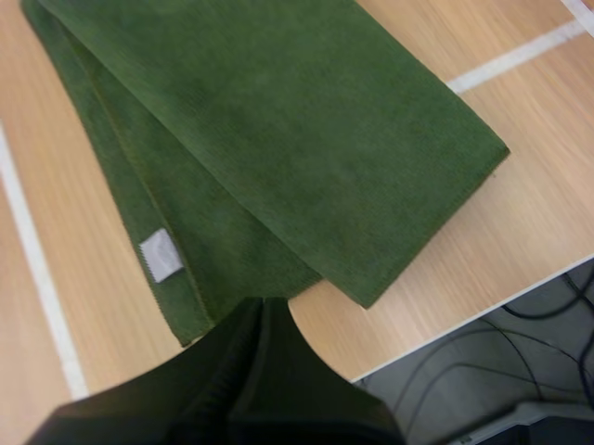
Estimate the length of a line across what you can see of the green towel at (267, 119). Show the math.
Physical span ≈ 23.8 cm
Endpoints: (112, 191), (410, 55)
Span in pixels = √((410 - 112)² + (191 - 55)²) = 328 px
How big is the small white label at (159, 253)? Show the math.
Physical span ≈ 3.2 cm
Endpoints: (150, 235), (170, 274)
Span in pixels = √((170 - 150)² + (274 - 235)²) = 44 px
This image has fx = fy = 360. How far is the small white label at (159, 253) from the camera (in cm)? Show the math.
Depth = focal length × physical span / span in pixels = 360 × 3.2 / 44 = 26.2 cm
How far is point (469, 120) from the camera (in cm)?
23.0
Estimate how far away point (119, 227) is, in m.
0.281
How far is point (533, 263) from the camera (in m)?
0.236
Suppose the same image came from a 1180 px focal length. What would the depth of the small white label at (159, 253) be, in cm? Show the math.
Depth = focal length × physical span / span in pixels = 1180 × 3.2 / 44 = 85.8 cm
